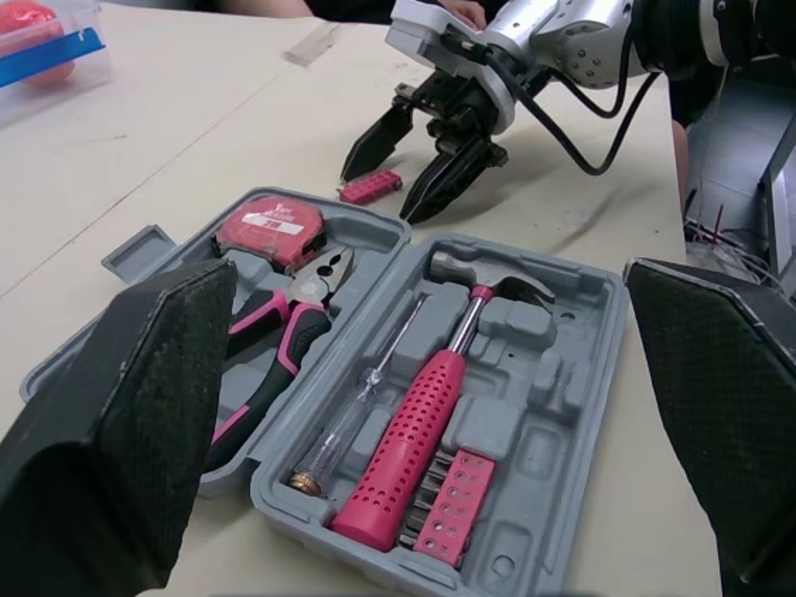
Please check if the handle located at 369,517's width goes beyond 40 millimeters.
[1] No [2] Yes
1

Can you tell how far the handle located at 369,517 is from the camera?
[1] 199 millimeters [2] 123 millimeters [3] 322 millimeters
1

